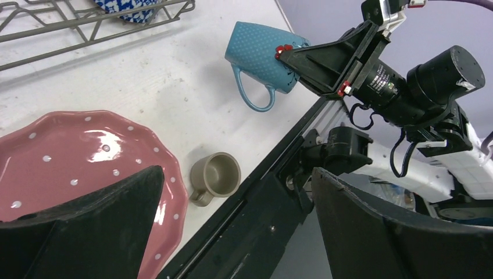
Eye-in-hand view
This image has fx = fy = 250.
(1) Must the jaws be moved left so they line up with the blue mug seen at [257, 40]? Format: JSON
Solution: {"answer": false}
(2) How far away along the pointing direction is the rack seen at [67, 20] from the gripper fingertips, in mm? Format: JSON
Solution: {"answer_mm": 238}
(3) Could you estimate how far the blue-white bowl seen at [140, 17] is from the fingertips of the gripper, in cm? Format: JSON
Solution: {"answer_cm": 32.2}
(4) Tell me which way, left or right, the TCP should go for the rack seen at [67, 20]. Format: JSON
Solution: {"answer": "left"}
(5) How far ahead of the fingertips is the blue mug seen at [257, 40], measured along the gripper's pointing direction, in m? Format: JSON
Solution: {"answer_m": 0.223}
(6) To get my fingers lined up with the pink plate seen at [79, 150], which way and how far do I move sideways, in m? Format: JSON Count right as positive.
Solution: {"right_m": -0.171}
